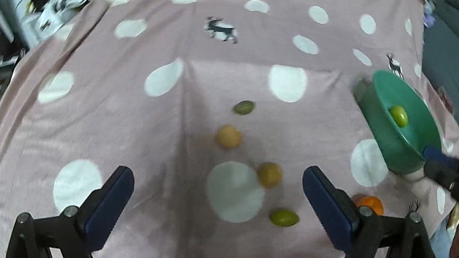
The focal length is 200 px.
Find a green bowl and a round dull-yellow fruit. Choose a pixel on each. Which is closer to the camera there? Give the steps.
Green bowl: pixel (393, 138), depth ≈ 20.6 cm
Round dull-yellow fruit: pixel (228, 136), depth ≈ 22.8 cm
Depths: 20.6 < 22.8
Closer: green bowl
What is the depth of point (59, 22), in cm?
39.2
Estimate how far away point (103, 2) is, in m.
0.395
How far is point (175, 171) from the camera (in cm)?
18.2
